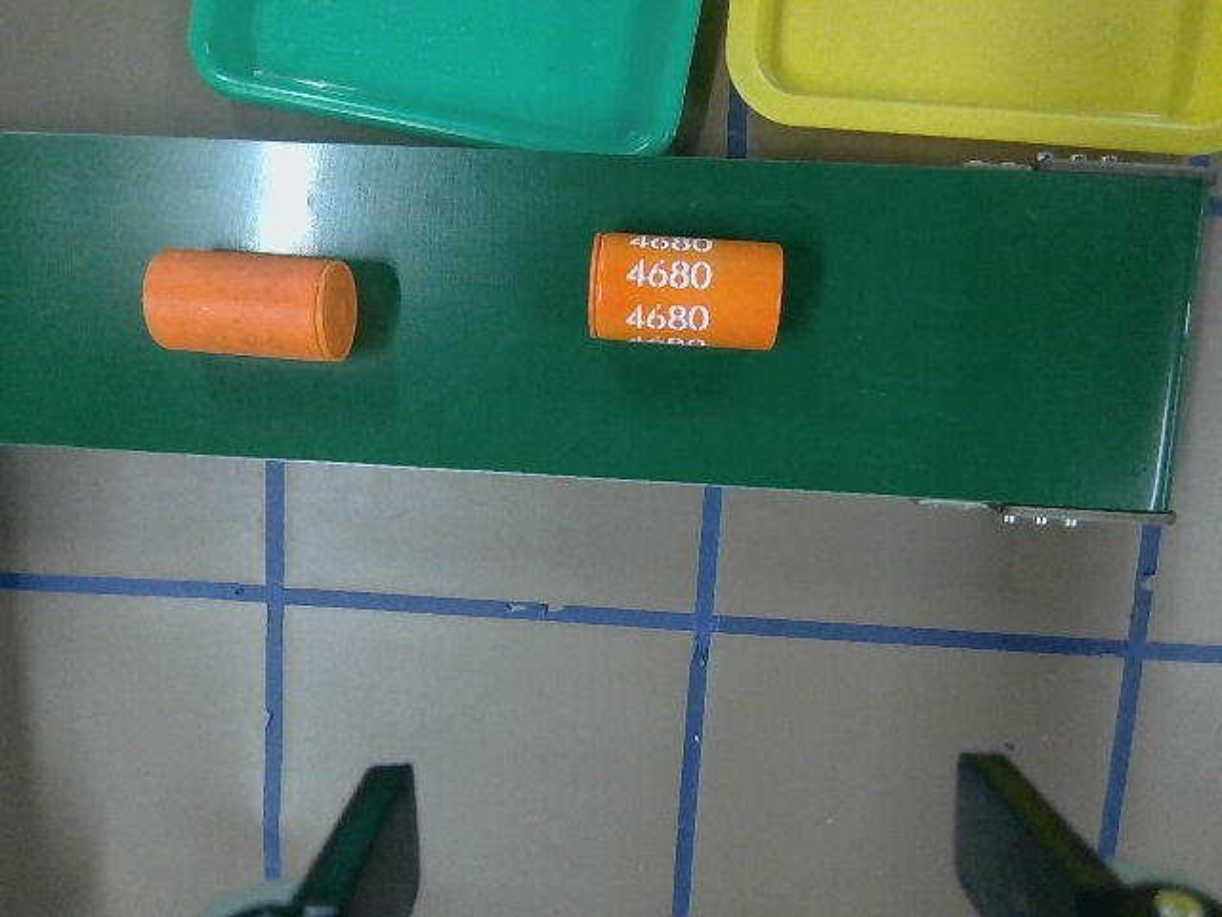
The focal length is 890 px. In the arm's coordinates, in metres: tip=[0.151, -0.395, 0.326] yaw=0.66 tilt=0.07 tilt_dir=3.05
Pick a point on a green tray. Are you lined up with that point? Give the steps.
Green tray: at (986, 319)
Going straight down, the gripper lands at: (671, 525)
Error right in the picture: about 0.143 m
Error up in the picture: about 0.101 m
Picture right, in the arm's axes = (cos(yaw), sin(yaw)) = (cos(0.66), sin(0.66)) = (0.790, 0.613)
Picture up, in the arm's axes = (-sin(yaw), cos(yaw)) = (-0.613, 0.790)
Move = error right * picture right + error up * picture up = 0.143 * (0.790, 0.613) + 0.101 * (-0.613, 0.790) = (0.051, 0.167) m
New position = tip + move = (0.151, -0.395) + (0.051, 0.167) = (0.202, -0.228) m
Length of the move = sqrt(0.051^2 + 0.167^2) = 0.175 m
Lined up (within 0.02 m)? 0.175 >= 0.02, so no
